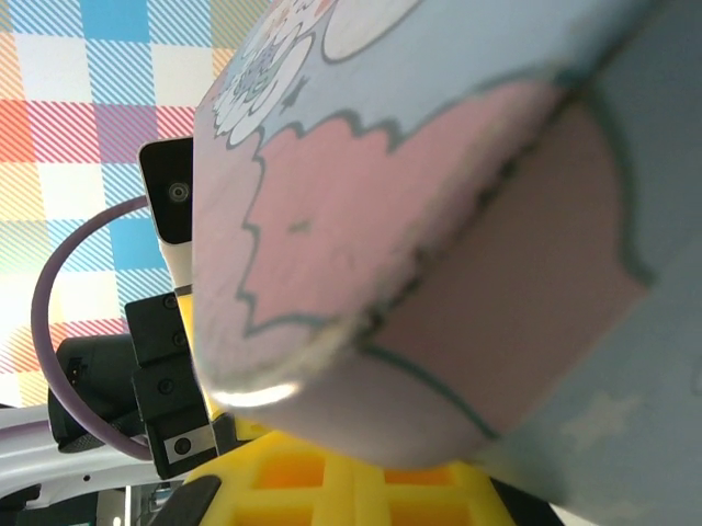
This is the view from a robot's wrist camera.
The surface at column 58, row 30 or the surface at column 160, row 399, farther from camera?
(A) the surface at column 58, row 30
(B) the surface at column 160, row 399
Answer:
A
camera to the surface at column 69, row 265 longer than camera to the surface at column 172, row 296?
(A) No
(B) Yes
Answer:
B
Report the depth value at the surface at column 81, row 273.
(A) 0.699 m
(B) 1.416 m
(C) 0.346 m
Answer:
A
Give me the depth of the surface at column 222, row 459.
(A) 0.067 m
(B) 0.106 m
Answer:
A
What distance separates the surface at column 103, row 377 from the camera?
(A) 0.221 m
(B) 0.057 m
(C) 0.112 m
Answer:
A
